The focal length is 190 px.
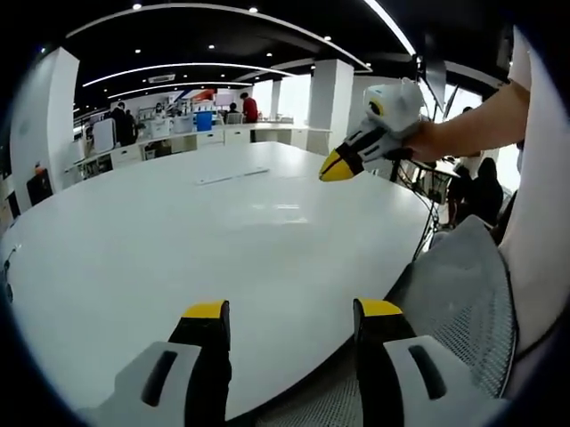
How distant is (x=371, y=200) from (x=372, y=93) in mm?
419

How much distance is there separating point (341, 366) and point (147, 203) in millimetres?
583

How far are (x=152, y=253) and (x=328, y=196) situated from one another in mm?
485

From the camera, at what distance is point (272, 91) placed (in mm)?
5615

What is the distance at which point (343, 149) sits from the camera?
0.878 ft

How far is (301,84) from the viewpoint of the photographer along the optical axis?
4.82 metres

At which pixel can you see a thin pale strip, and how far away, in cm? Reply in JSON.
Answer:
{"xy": [234, 176], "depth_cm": 64.0}

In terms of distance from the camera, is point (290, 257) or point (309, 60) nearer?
point (290, 257)

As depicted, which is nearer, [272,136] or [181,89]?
[272,136]

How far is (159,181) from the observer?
0.57m

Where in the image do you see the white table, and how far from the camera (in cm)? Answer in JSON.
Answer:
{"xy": [134, 258], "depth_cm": 25.4}

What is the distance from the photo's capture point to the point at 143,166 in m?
0.73

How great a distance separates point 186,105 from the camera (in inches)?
188.42

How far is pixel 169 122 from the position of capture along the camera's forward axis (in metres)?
1.83

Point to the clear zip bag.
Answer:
(287,207)

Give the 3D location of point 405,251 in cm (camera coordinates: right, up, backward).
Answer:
(25.2, -8.2, -34.9)

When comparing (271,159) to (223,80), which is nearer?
(271,159)

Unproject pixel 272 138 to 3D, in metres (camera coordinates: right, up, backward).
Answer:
(-0.342, 1.481, -3.486)

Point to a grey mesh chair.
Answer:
(463, 293)

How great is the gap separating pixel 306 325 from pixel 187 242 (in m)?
0.26

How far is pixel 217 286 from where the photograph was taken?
24.5 cm
